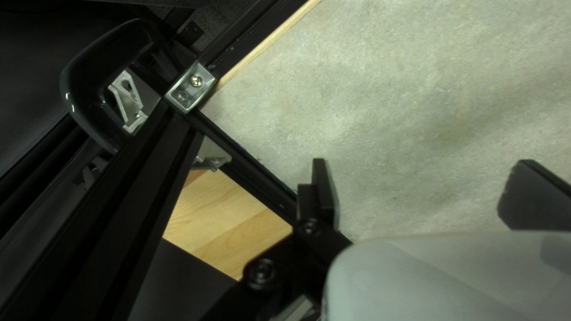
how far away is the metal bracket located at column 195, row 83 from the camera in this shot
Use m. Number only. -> 0.230
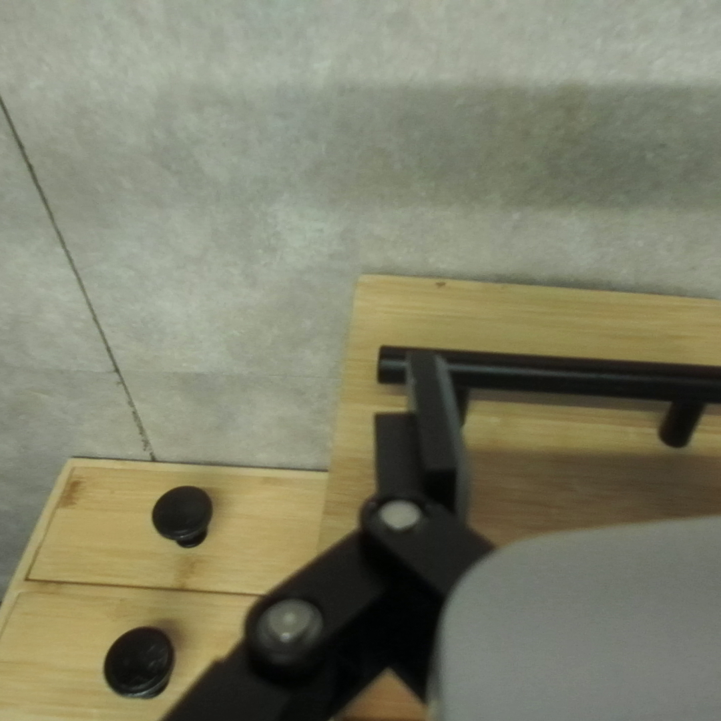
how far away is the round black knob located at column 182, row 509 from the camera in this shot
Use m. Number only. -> 0.377
